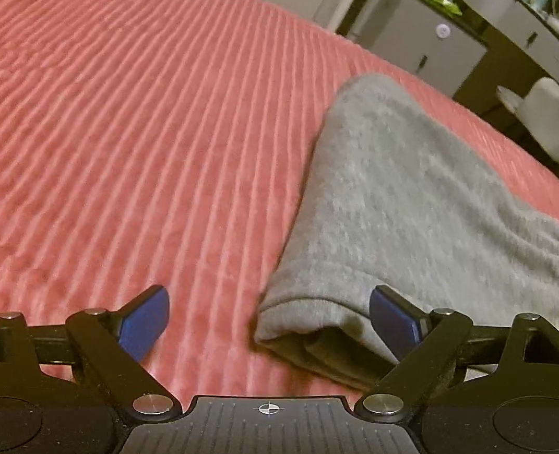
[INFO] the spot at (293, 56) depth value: 44.1 cm.
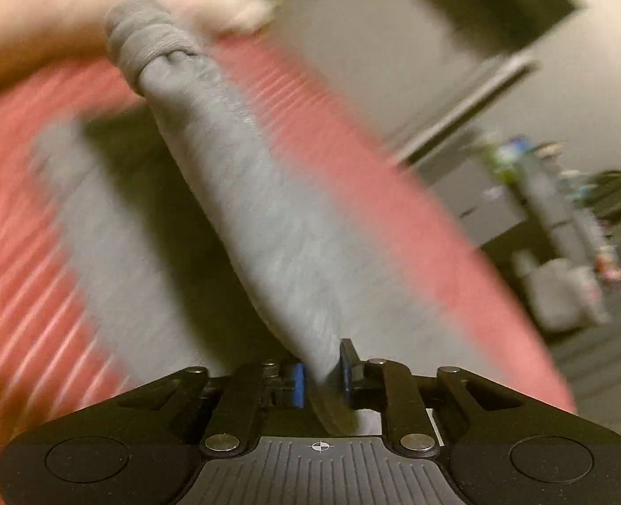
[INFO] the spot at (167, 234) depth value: 17.4 cm.
